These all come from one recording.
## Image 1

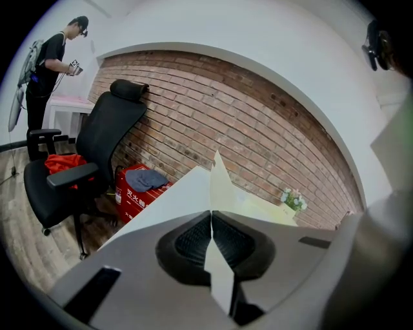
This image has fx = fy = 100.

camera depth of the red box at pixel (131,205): 0.57 meters
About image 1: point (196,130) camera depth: 0.59 meters
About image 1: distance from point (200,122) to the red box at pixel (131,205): 0.76 meters
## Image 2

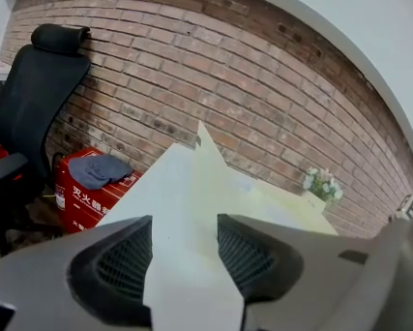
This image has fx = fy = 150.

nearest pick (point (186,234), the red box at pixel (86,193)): point (186,234)
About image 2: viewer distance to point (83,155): 0.53 meters
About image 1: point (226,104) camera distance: 0.54 meters
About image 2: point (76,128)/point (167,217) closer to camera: point (167,217)
